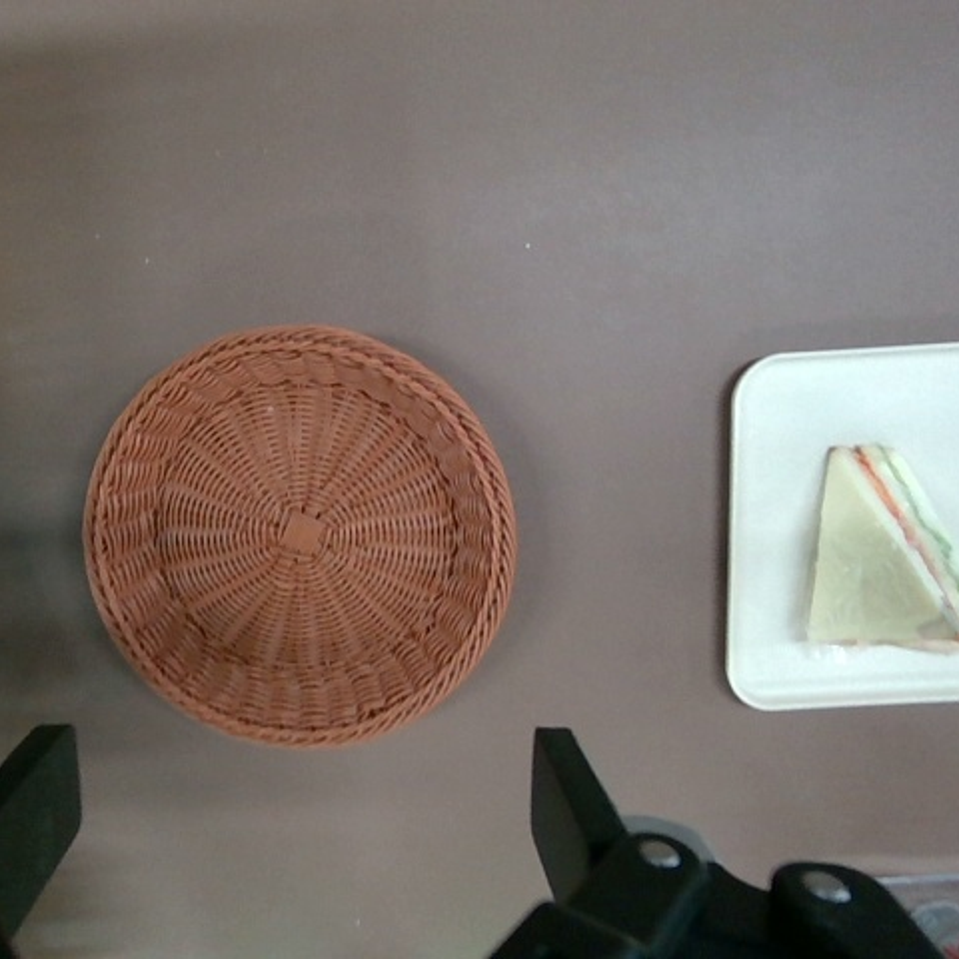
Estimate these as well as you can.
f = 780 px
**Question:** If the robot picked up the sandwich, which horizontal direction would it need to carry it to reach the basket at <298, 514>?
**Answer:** left

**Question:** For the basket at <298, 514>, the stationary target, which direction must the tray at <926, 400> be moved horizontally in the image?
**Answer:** left

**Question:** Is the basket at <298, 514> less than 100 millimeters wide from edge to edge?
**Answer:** No.

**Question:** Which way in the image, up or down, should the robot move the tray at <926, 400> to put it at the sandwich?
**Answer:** down

